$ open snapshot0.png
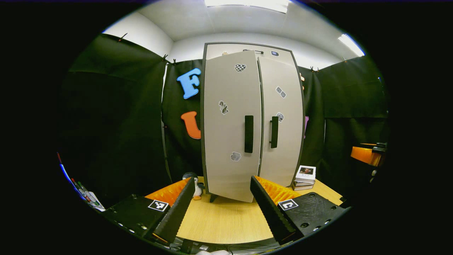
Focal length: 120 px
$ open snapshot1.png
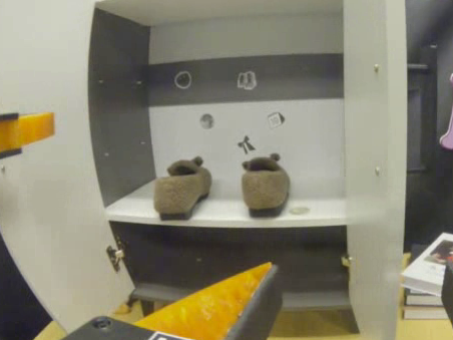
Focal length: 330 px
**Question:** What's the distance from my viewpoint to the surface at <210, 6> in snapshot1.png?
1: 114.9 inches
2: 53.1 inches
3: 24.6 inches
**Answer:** 3

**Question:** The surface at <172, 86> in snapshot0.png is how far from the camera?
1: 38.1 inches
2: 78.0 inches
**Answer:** 1

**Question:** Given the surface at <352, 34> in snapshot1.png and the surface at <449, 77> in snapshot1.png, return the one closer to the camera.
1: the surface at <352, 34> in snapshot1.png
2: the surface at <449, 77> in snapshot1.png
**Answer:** 1

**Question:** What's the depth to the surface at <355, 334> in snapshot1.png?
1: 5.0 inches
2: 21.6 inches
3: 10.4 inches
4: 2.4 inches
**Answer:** 2

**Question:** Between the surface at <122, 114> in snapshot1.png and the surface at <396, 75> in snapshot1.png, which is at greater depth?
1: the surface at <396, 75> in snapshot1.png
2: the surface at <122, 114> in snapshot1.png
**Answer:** 2

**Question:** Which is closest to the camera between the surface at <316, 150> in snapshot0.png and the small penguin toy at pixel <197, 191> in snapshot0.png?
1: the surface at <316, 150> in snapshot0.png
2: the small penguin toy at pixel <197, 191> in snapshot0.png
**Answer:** 2

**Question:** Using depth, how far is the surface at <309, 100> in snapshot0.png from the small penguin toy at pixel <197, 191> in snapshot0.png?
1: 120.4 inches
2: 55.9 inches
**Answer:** 2

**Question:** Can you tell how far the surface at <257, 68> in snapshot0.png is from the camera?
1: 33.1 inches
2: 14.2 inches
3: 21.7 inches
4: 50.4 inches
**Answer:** 2

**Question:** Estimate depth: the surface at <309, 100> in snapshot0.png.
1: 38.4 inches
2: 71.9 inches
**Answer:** 1

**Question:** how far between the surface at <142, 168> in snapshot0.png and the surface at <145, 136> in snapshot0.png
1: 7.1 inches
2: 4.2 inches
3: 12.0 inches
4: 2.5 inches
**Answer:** 3

